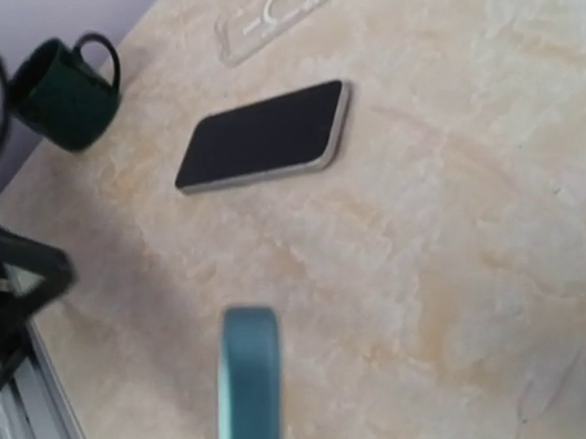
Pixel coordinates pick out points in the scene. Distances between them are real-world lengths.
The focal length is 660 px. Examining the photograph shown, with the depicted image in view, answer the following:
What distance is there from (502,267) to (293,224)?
145 mm

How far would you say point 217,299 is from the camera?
42.1 centimetres

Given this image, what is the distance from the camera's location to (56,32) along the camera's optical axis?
2.402 ft

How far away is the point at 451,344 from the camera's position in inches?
12.25

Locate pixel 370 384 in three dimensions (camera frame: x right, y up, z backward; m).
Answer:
(0.039, -0.083, -0.326)

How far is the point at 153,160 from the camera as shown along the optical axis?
0.552 metres

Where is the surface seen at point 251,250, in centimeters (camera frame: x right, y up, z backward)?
(-2.7, -2.0, -42.6)

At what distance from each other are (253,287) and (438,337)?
133 millimetres

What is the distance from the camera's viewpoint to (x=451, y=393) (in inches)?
11.76

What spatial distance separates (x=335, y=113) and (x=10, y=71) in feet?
1.566

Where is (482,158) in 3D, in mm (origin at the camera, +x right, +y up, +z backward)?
(104, 33, -354)

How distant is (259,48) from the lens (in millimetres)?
542

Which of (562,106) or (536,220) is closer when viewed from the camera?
(536,220)

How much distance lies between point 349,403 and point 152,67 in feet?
1.430

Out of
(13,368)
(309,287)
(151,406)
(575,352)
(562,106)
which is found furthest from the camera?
(13,368)

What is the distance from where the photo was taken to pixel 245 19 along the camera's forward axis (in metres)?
0.581

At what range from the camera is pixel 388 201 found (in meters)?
0.378

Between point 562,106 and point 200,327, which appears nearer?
point 562,106

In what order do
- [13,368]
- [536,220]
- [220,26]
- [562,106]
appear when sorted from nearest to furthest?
1. [536,220]
2. [562,106]
3. [13,368]
4. [220,26]

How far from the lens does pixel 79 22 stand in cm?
74.2

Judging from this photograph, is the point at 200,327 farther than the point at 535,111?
Yes

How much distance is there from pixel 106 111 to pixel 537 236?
1.490 ft

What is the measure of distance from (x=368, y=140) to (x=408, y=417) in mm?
179
